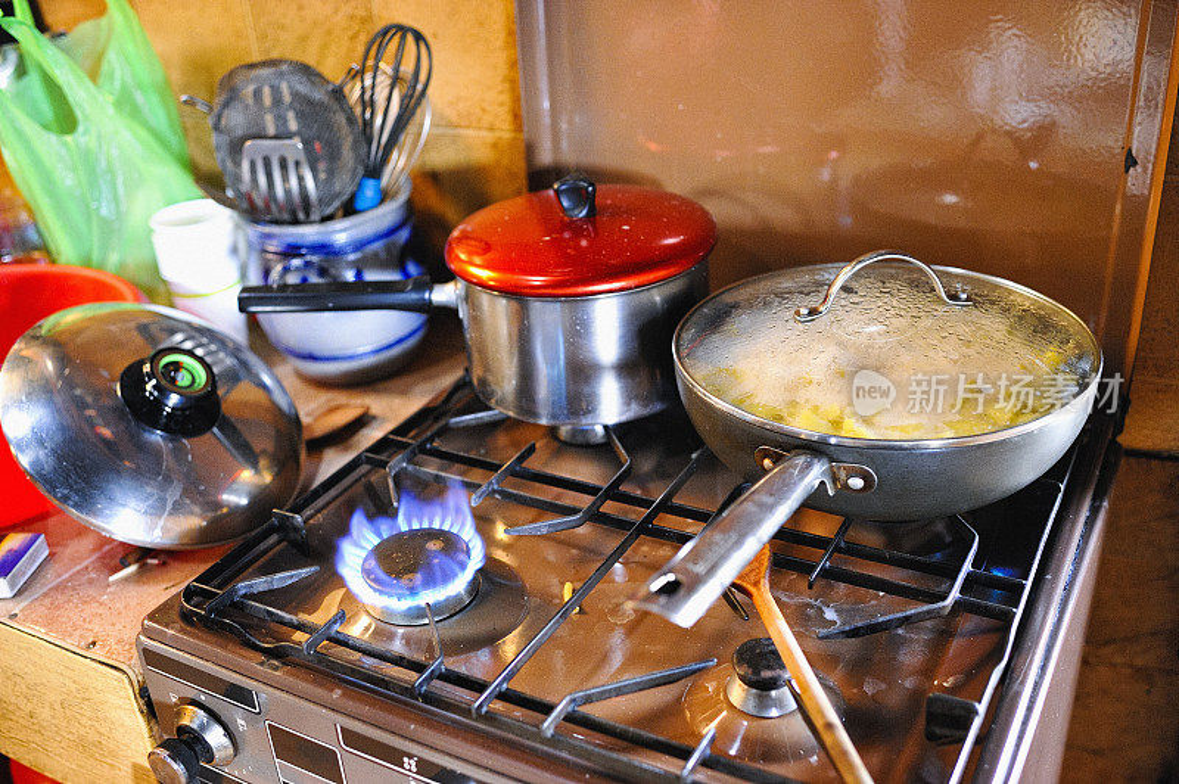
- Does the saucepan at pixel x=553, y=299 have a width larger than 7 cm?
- yes
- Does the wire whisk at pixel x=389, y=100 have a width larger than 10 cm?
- no
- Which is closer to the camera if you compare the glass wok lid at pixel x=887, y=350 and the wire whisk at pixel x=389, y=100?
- the glass wok lid
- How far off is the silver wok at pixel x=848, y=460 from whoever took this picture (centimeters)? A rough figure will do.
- ~92 cm
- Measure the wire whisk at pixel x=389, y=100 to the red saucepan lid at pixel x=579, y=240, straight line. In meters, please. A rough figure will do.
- ~0.28 m
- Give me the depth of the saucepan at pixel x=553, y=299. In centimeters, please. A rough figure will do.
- ~105 cm
